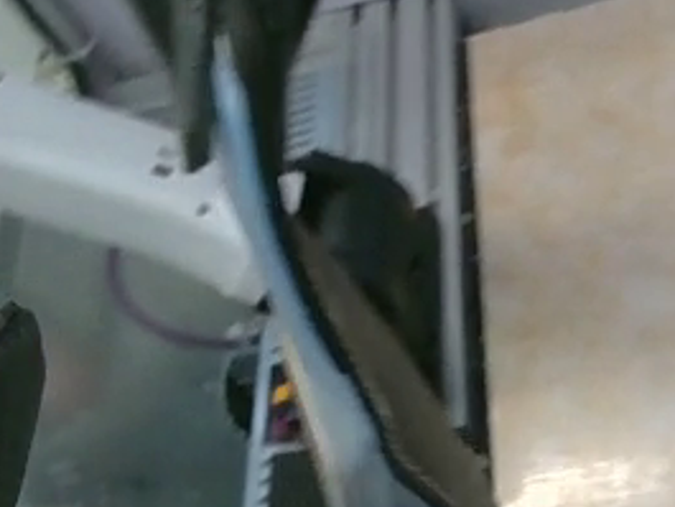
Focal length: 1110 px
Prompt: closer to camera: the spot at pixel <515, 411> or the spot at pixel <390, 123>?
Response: the spot at pixel <515, 411>

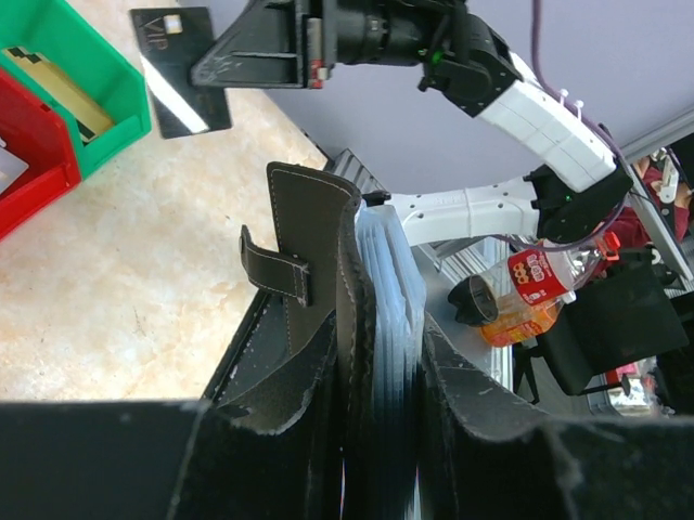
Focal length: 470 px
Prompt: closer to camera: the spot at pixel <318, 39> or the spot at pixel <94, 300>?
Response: the spot at pixel <318, 39>

